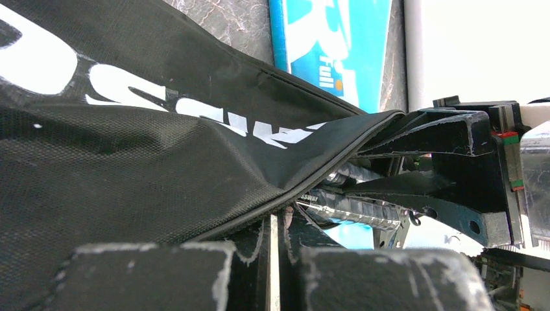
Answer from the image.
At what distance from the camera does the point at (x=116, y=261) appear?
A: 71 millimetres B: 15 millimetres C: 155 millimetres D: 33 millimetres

D: 33 millimetres

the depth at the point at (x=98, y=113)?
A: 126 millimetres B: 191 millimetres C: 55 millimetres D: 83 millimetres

A: 126 millimetres

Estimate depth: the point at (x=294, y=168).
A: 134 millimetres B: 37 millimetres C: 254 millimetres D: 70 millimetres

A: 134 millimetres

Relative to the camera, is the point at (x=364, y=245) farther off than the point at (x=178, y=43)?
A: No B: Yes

B: Yes

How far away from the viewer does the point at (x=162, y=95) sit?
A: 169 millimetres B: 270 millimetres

A: 169 millimetres

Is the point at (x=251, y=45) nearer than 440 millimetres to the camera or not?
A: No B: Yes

B: Yes

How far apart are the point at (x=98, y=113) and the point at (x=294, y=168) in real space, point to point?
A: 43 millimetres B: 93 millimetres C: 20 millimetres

B: 93 millimetres

